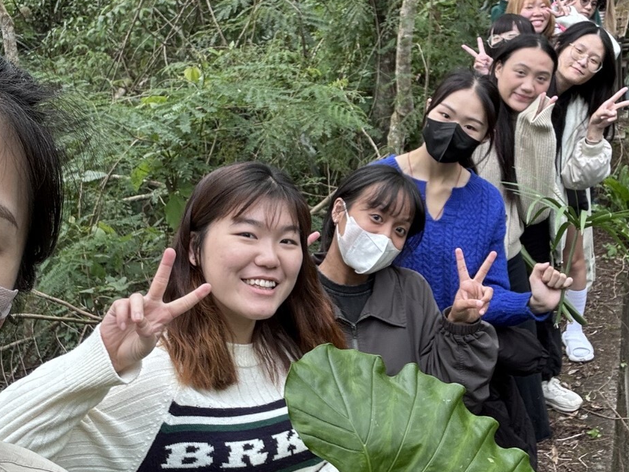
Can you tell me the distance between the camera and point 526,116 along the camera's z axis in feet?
10.2

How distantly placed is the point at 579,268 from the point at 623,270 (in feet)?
6.26

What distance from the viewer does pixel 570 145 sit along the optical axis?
11.3 feet

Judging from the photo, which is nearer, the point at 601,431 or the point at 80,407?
the point at 80,407

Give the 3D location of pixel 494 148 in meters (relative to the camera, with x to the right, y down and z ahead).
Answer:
(0.63, -0.31, 3.17)

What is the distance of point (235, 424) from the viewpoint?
5.18 feet

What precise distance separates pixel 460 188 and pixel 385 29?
2055mm

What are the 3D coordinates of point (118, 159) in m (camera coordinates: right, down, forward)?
(-0.66, -0.26, 3.14)

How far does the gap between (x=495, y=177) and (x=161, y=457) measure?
1930mm

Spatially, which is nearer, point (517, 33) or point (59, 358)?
point (59, 358)

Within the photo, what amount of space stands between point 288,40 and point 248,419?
11.1 ft

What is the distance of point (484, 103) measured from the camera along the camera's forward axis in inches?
103

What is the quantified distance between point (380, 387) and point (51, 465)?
0.55 meters

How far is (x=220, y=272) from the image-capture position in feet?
5.57

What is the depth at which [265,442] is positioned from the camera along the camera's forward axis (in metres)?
1.59

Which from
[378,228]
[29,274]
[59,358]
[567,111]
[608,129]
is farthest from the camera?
[608,129]

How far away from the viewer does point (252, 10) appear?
4.54 meters

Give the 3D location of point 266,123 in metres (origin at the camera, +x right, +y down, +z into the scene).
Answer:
(-0.18, -0.43, 3.52)

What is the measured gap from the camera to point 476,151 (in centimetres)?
316

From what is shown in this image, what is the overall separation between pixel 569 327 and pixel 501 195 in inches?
68.0

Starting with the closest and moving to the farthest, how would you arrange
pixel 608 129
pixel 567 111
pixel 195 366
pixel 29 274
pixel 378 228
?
pixel 29 274, pixel 195 366, pixel 378 228, pixel 567 111, pixel 608 129

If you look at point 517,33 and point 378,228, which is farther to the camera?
point 517,33

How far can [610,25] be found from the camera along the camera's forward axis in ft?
20.2
